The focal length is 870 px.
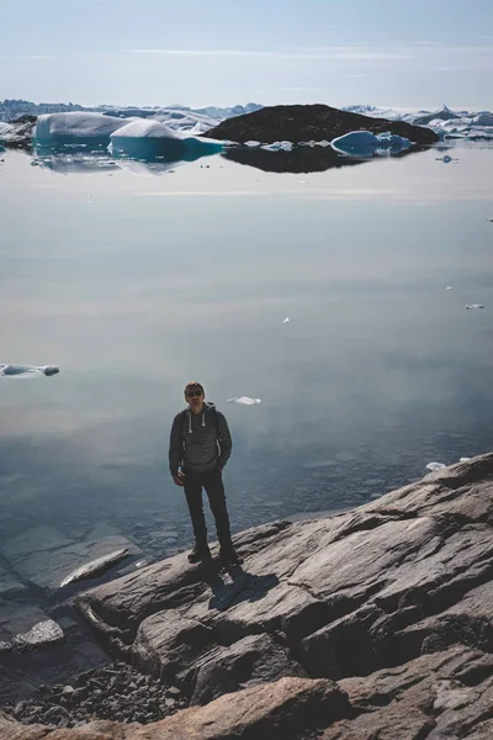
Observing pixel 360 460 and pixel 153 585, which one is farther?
pixel 360 460

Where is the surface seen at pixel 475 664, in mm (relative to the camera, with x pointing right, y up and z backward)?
(1560, -2005, -5910)

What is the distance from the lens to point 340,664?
677 centimetres

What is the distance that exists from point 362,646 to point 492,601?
1085 millimetres

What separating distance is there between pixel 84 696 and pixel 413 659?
2.99 m

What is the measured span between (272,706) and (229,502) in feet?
19.0

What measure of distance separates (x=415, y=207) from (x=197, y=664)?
4035cm

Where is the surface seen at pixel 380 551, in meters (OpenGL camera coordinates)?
(1.18, -1.60, -7.62)

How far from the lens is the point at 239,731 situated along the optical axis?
18.6 feet

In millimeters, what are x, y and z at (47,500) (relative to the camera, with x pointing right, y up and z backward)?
(-2651, -1732, -11539)

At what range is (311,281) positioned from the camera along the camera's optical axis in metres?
25.7

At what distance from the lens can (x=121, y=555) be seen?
402 inches

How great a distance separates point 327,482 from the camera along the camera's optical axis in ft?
39.7

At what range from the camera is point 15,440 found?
1323 centimetres

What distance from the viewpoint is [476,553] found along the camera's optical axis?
7.02 meters

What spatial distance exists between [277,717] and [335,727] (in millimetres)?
387

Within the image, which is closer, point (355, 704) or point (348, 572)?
point (355, 704)

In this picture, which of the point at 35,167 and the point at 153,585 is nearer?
the point at 153,585

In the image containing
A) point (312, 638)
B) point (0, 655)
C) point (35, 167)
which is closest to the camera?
point (312, 638)

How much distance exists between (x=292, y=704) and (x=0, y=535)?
584cm

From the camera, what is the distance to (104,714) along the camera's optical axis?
23.6ft

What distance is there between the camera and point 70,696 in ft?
25.0

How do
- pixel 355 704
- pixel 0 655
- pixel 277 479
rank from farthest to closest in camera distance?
1. pixel 277 479
2. pixel 0 655
3. pixel 355 704
